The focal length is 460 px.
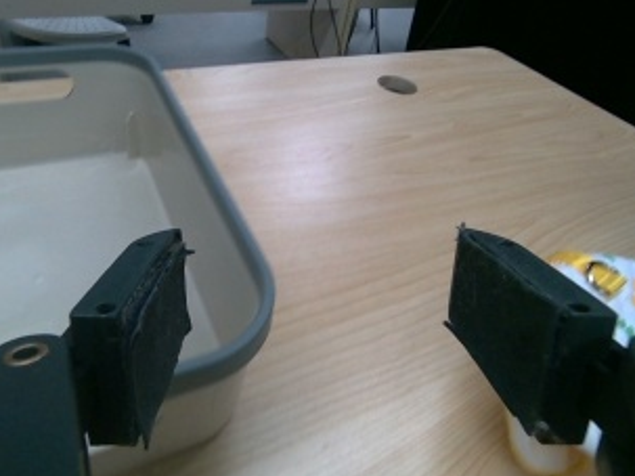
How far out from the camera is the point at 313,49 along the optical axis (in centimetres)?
180.8

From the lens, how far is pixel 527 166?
0.475m

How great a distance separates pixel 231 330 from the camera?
0.751 ft

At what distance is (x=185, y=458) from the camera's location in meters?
0.210

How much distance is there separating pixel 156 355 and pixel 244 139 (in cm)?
35.9

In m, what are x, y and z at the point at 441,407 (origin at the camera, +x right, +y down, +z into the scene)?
(0.067, 0.094, 0.258)

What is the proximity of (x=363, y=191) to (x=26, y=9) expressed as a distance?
123.8 centimetres

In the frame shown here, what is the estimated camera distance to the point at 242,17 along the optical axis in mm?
2129

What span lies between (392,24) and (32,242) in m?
2.002

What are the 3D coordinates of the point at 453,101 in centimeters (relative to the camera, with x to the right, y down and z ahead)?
(16.0, -16.2, 55.8)

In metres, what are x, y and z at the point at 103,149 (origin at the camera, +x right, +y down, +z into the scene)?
(-0.175, -0.072, 0.355)

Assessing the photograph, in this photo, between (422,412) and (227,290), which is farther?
(422,412)

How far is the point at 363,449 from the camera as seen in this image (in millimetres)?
232

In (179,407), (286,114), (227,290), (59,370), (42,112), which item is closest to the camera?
(59,370)

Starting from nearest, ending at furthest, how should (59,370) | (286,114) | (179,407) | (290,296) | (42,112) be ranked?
(59,370) < (179,407) < (290,296) < (42,112) < (286,114)

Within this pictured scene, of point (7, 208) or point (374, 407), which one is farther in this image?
point (7, 208)

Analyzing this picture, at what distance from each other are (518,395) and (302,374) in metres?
0.186

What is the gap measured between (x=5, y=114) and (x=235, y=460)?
11.20 inches

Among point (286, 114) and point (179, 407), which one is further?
point (286, 114)

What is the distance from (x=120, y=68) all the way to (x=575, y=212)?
40.2 centimetres

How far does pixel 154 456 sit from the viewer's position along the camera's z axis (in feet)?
0.663

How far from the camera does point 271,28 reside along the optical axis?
2.022m

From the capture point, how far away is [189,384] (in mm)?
150
